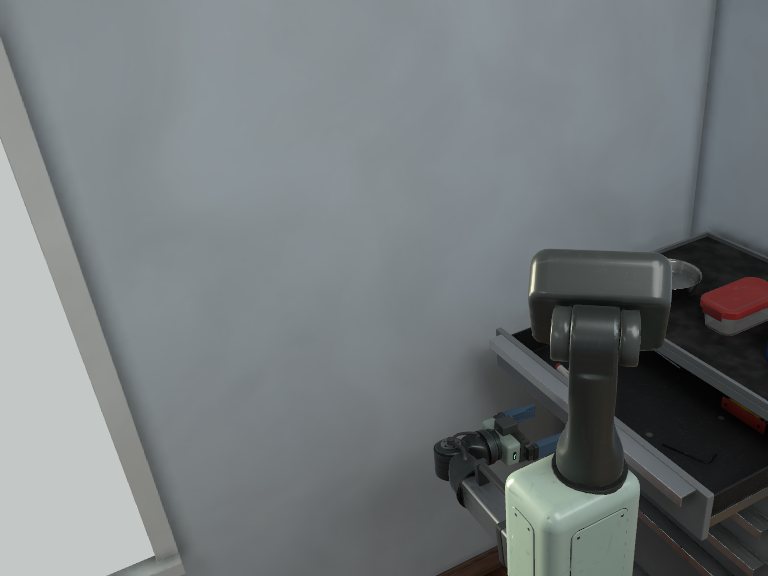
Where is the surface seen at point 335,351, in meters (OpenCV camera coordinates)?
(-0.110, 0.144, 1.670)

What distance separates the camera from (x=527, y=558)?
2.274 ft

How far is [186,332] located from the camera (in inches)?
58.48

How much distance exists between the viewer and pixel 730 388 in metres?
1.424

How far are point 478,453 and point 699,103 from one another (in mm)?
1101

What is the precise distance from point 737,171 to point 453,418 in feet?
3.121

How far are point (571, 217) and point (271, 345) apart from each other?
2.640 feet

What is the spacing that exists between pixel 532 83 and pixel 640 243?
0.609m

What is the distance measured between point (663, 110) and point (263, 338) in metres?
1.121

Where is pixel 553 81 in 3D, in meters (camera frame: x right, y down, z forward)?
(0.377, -0.459, 1.634)

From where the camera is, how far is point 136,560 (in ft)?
5.415

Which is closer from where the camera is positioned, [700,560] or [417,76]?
[417,76]

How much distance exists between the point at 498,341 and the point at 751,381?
20.65 inches

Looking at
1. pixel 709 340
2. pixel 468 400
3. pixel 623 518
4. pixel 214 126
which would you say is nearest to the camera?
pixel 623 518

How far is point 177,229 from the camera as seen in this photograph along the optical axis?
1390mm

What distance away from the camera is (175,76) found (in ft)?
4.191

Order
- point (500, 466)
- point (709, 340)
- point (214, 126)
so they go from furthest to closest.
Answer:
point (500, 466)
point (709, 340)
point (214, 126)

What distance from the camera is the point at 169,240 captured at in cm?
139.2

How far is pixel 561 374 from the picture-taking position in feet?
5.100

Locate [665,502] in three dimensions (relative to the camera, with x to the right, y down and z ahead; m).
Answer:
(0.511, 0.389, 1.334)

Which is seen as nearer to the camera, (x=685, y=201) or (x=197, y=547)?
(x=197, y=547)

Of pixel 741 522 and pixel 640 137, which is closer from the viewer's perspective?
pixel 741 522

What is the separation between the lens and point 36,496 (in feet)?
4.844
